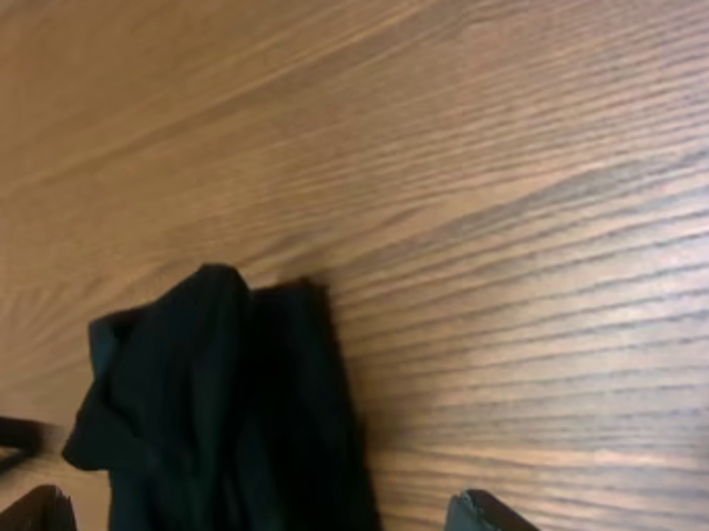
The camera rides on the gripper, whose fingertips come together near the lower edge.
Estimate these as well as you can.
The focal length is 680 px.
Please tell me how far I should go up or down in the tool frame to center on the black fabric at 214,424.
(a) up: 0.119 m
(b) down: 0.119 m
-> b
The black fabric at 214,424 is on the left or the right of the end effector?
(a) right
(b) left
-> b
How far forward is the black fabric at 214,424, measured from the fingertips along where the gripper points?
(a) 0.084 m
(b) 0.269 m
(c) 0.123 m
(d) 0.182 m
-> d
